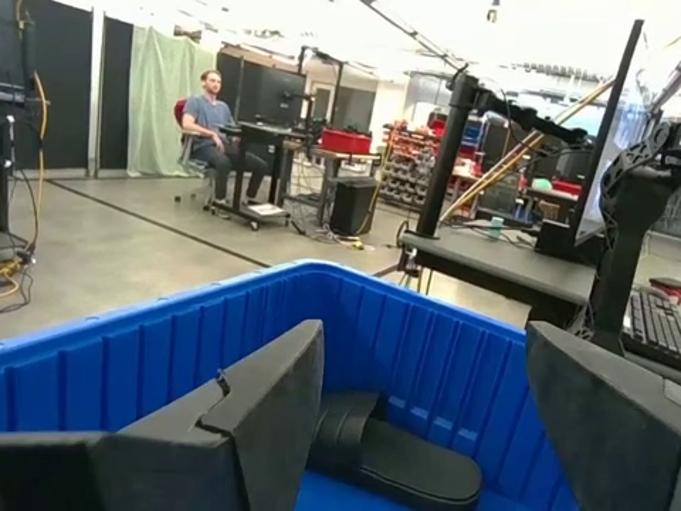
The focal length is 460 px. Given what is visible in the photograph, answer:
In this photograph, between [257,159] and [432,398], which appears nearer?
[432,398]

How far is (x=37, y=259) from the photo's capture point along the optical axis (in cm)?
271.0

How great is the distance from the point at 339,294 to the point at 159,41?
467.4cm

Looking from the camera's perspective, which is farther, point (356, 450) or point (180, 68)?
point (180, 68)

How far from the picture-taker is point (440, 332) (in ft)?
1.725

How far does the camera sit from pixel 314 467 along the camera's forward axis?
20.40 inches

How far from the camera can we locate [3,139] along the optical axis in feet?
8.267

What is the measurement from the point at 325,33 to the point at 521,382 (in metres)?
4.968

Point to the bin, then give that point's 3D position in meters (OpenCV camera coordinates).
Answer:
(139, 354), at (-0.163, 0.081, 0.391)

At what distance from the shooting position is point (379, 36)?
15.622 ft

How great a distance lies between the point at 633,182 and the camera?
56.3cm

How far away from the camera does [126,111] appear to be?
442.7 cm

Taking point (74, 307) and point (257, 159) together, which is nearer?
point (74, 307)

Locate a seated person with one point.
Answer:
[212, 127]

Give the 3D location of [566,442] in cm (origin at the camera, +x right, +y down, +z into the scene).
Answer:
(4.3, 3.5, 8.2)

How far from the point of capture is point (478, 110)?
103.1cm

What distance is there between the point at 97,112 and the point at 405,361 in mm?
4504

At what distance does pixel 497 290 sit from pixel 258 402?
96.5cm

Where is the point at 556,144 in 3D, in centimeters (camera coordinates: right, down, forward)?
(54.9, -28.3, 111.9)
